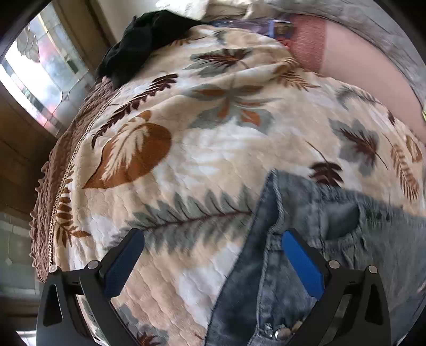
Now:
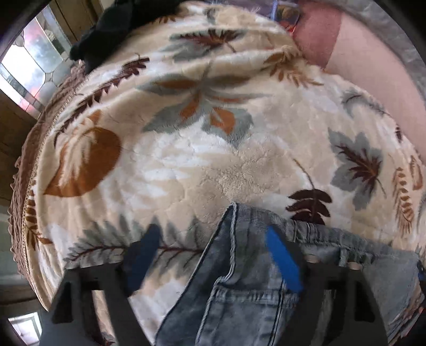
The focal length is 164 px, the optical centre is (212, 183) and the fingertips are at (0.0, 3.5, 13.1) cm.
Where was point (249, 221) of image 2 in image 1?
[286, 182]
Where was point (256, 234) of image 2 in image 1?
[293, 191]
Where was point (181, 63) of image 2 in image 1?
[206, 77]
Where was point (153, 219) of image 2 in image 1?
[207, 192]
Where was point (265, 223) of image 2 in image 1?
[298, 184]
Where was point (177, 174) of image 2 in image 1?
[225, 155]
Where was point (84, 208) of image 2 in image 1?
[134, 193]
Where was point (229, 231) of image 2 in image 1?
[273, 191]
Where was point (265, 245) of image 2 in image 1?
[300, 201]
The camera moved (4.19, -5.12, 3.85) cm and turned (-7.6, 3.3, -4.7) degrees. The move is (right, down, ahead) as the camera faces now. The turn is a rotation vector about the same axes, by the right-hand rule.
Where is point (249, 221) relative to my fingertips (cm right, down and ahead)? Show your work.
In image 1: (286, 182)
Lens distortion: small
Corrected for the turn = (286, 182) rotated by (7.6, -3.3, 4.7) degrees = (276, 166)
Shift in y = 166 - 221 = -55 px
Pixels from centre = 166 - 183 = -17 px
Depth = (focal length × move down - pixels from centre × move ahead) / shift = (164 × (-5.12) - (-17) × 3.85) / (-55) = (-839.68 - (-65.45)) / (-55) = -774.23 / (-55) = 14.1 cm
Right of the camera ≈ 3.3 cm
Down from the camera ≈ 3.5 cm
Offset = (right, down, depth) - fingertips = (3.3, 3.5, 14.1) - (0.0, 3.5, 13.1) = (3.3, 0.0, 1.0) cm
Between the fingers? maybe
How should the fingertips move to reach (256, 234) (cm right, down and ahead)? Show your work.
In image 1: (293, 191)
Lens distortion: small
Corrected for the turn = (293, 191) rotated by (7.6, -3.3, 4.7) degrees = (282, 175)
Shift in y = 175 - 234 = -59 px
Pixels from centre = 175 - 183 = -8 px
Depth = (focal length × move down - pixels from centre × move ahead) / shift = (164 × (-5.12) - (-8) × 3.85) / (-59) = (-839.68 - (-30.8)) / (-59) = -808.88 / (-59) = 13.7 cm
Right of the camera ≈ 3.9 cm
Down from the camera ≈ 4.5 cm
Offset = (right, down, depth) - fingertips = (3.9, 4.5, 13.7) - (0.0, 3.5, 13.1) = (3.9, 1.0, 0.6) cm
Between the fingers? maybe
